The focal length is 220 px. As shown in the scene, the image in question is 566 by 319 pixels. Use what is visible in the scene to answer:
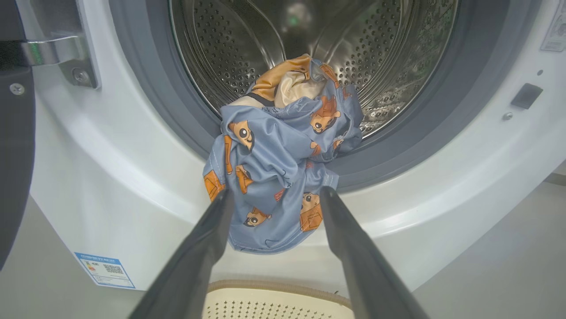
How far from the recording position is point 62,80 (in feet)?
0.533

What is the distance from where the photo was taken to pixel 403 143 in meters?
0.236

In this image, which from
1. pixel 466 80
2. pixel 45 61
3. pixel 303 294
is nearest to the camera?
pixel 45 61

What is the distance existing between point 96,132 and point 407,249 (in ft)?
1.264

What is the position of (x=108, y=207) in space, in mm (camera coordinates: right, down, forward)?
(-189, 58, 231)

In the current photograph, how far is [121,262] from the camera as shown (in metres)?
0.300

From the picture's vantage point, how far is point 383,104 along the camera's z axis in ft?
1.501

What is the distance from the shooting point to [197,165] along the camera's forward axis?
225 millimetres

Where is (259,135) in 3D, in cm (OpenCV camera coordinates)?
(-2.0, -1.6, 19.5)

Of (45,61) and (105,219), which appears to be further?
(105,219)

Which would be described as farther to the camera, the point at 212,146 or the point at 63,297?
the point at 63,297

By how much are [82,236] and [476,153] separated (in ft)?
1.546

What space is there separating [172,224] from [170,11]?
0.221m

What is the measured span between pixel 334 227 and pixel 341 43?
472mm

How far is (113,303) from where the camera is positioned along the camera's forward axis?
35.6 centimetres

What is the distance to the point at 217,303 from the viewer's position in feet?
1.002

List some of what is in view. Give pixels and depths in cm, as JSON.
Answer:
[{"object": "washing machine", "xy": [111, 177], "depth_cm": 20.7}]

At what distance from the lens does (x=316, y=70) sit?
0.263 meters
